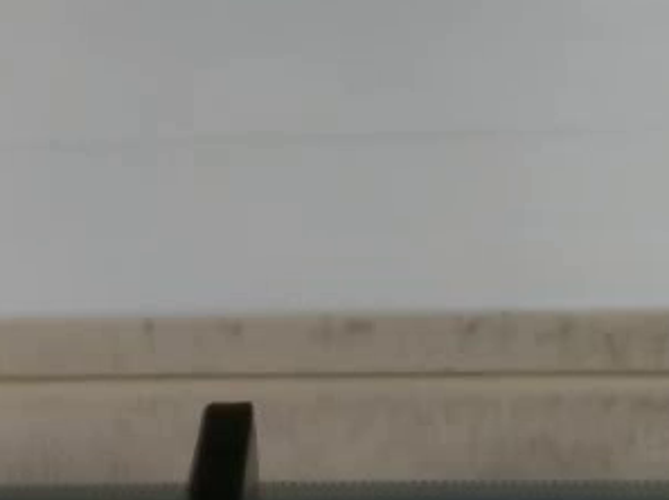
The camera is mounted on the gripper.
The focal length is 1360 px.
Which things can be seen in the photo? A grey surface, a smudged beige band with a groove, and a dark upright piece.
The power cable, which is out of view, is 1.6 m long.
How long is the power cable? 1.6 m
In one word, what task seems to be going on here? Unclear
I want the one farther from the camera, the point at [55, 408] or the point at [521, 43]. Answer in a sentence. The point at [521, 43] is further.
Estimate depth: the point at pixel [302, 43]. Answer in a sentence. Its depth is about 338 millimeters.
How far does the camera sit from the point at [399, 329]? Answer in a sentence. That's 267 millimeters.
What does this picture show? A blurry close view of a plain grey surface above a beige band with a groove and dark smudges, with a dark upright piece poking up from the bottom edge.
